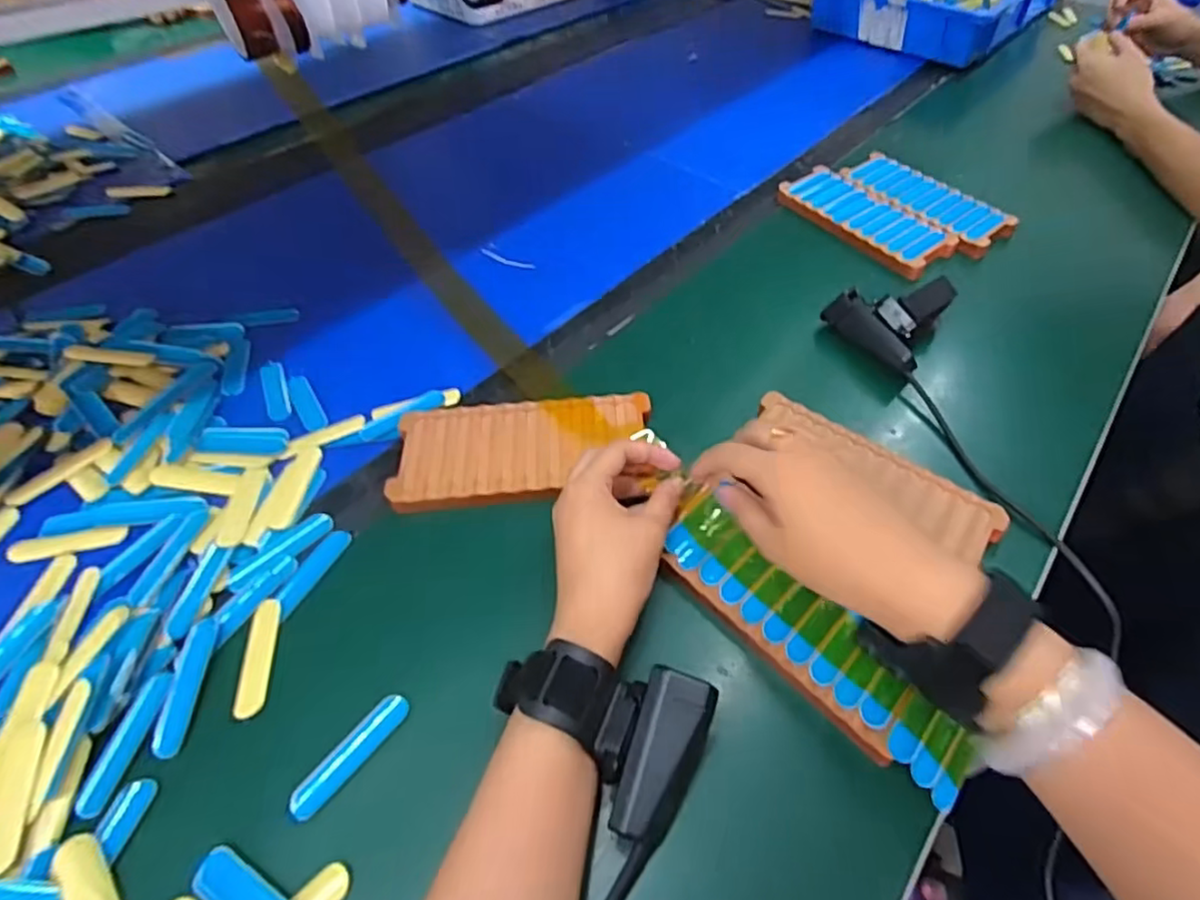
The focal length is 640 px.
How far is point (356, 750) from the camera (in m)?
0.318
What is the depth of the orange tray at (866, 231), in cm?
64.5
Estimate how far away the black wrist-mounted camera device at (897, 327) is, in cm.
52.5
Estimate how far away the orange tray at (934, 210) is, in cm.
67.2
